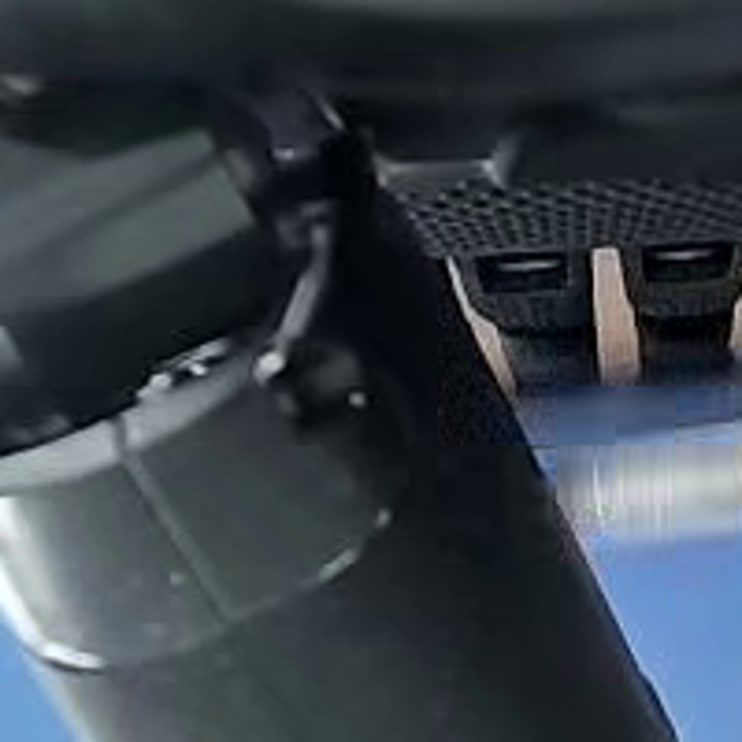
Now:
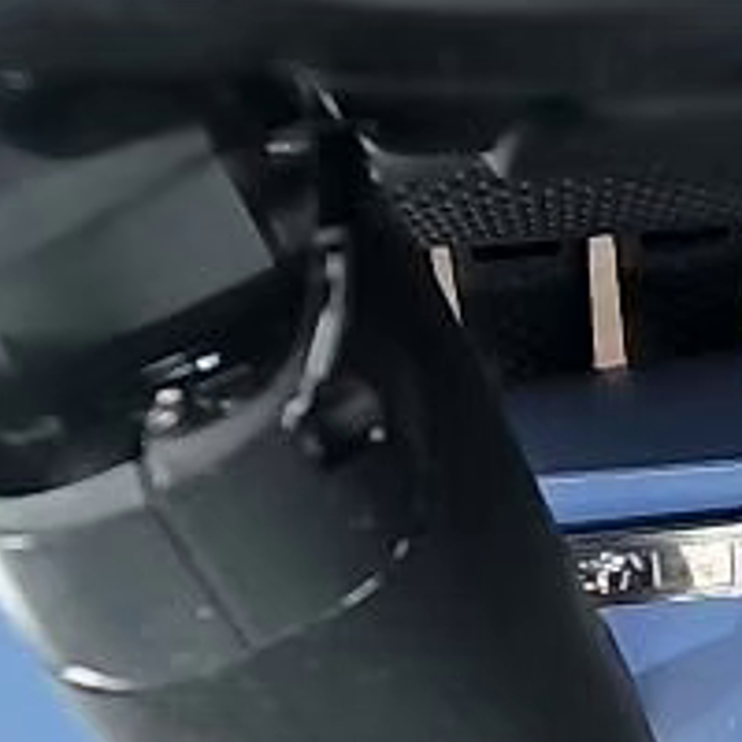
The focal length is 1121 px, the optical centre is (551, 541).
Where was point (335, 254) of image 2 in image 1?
on the gripper
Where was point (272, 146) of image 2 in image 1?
on the gripper
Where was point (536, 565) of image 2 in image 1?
on the gripper
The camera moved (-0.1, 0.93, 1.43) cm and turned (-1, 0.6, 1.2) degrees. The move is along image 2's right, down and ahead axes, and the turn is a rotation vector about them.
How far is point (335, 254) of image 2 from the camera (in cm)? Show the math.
Same point in image 1: it moves with the camera, so can't triangulate
Depth ≈ 5.7 cm
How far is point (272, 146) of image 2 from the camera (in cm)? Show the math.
Same point in image 1: it moves with the camera, so can't triangulate
Depth ≈ 5.4 cm
